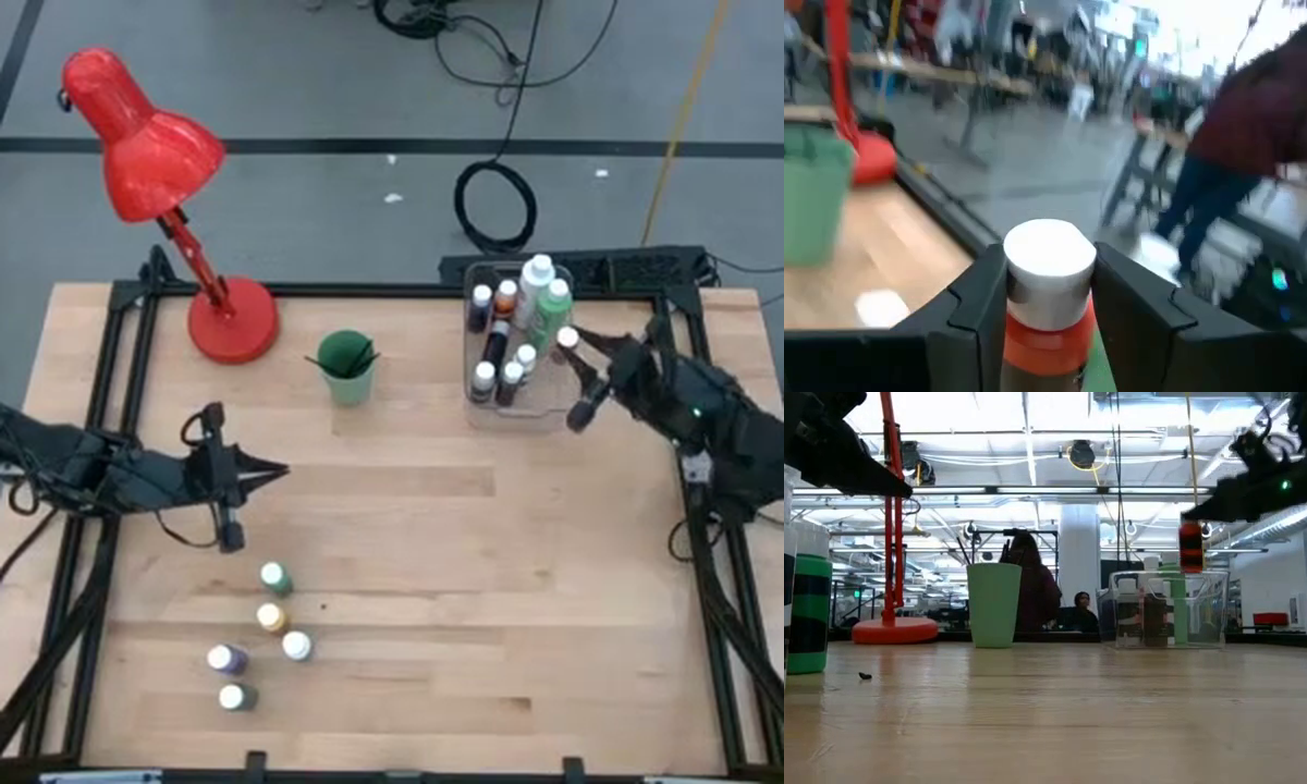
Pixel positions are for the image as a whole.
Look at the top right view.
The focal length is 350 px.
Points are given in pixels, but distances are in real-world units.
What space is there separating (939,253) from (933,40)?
258.0 cm

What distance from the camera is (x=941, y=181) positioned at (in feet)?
8.386

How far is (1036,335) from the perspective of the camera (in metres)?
0.101

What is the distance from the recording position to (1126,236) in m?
2.761

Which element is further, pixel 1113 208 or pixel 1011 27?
pixel 1011 27

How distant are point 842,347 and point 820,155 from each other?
375 mm

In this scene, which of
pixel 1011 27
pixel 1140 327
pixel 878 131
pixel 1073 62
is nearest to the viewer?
pixel 1140 327

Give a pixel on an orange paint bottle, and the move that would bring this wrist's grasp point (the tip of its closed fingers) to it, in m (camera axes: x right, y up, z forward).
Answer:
(1045, 310), offset (0.000, -0.012, -0.013)

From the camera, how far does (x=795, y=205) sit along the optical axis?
11.76 inches

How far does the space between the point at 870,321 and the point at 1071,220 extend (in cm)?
240.5

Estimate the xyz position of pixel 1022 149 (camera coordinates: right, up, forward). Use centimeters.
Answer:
(-26.6, 50.7, 387.4)

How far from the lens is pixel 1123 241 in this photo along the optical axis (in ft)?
8.736

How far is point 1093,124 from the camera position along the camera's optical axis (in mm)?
5402

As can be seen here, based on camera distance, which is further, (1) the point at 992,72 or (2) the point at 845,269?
(1) the point at 992,72

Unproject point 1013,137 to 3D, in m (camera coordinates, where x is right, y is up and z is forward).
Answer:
(-0.394, 0.696, 4.214)

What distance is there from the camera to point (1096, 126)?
538.4 cm

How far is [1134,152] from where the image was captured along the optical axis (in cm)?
262.5

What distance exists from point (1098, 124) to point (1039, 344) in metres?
5.443
